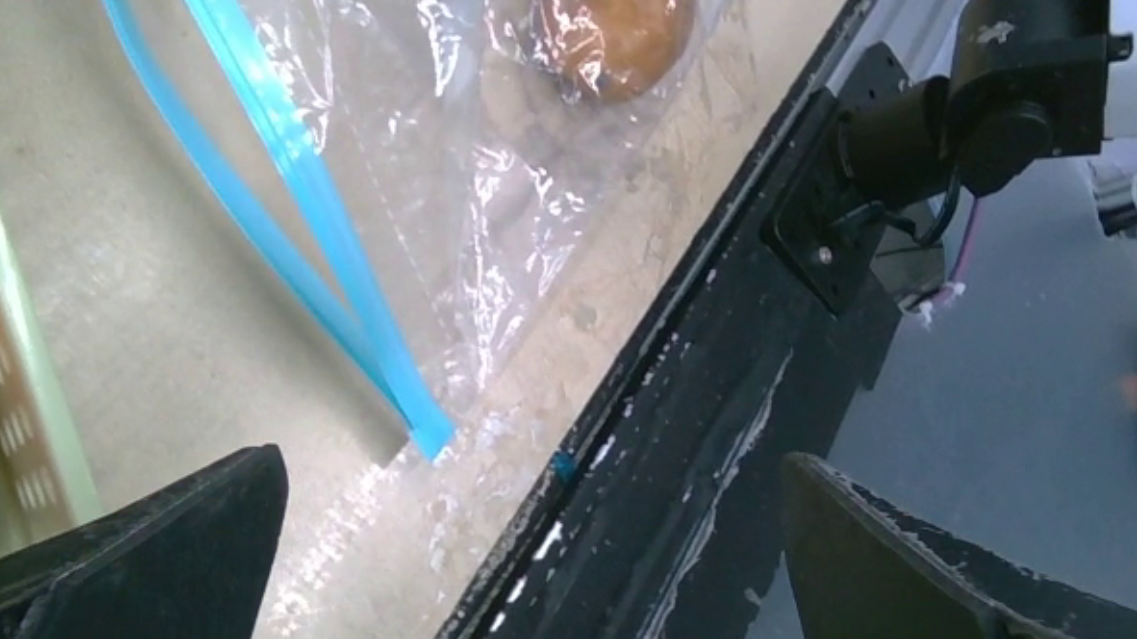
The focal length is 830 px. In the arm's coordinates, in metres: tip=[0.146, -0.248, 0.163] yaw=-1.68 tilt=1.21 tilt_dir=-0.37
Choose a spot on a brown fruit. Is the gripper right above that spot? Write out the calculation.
Brown fruit: pixel (612, 22)
Going straight down, the gripper lands at: (279, 512)
Gap right in the picture ≈ 0.106 m
Gap up in the picture ≈ 0.206 m
Picture right, in the arm's axes = (cos(yaw), sin(yaw)) = (cos(-1.68), sin(-1.68)) = (-0.109, -0.994)
Picture up, in the arm's axes = (-sin(yaw), cos(yaw)) = (0.994, -0.109)
Move = gap right × picture right + gap up × picture up = 0.106 × (-0.109, -0.994) + 0.206 × (0.994, -0.109) = (0.193, -0.128) m
New position = tip + move = (0.146, -0.248) + (0.193, -0.128) = (0.339, -0.376) m
Length of the move = √(0.193² + (-0.128)²) = 0.232 m
Lined up (within 0.02 m)? 0.232 ≥ 0.02, so no
